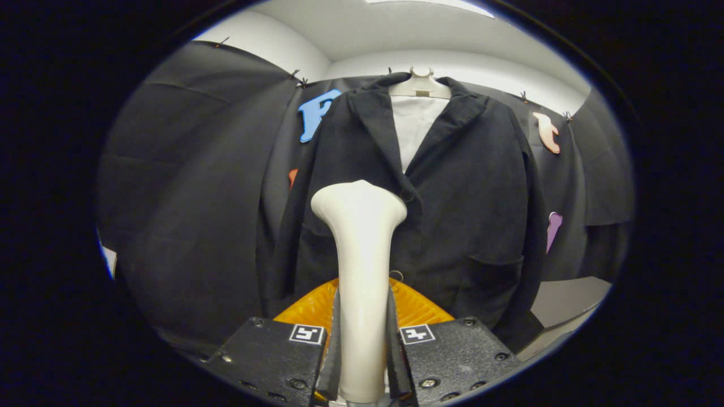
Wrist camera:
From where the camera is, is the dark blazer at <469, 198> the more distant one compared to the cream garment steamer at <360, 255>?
Yes

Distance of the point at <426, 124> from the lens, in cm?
26.3 cm

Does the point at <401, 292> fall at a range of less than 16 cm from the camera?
Yes

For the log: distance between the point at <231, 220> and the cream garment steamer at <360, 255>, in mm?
785 mm

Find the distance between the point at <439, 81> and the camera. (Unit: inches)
11.5 in

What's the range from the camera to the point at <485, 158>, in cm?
22.2 cm

